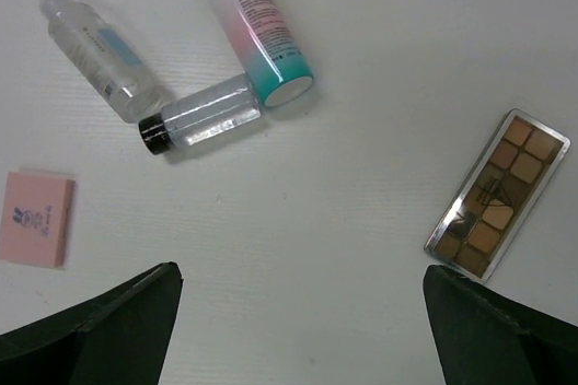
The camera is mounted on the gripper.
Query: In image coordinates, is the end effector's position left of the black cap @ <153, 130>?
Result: no
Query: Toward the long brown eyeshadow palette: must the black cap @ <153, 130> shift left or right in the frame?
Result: right
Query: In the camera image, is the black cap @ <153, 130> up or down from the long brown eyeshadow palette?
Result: up
